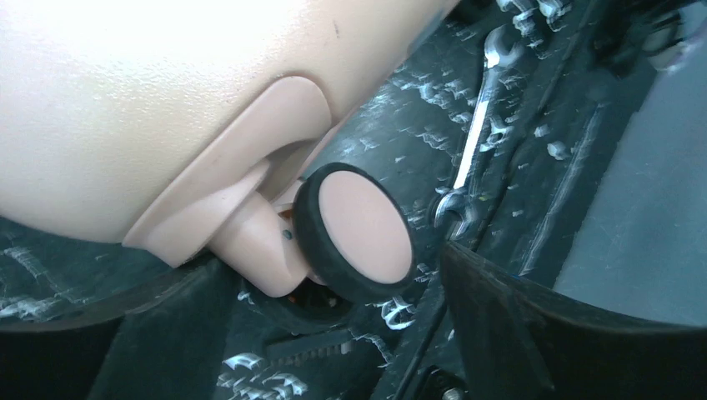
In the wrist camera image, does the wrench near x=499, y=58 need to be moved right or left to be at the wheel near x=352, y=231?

left

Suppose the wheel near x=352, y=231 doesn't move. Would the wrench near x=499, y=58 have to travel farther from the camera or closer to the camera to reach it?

closer

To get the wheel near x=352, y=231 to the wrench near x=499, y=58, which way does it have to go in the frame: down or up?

up

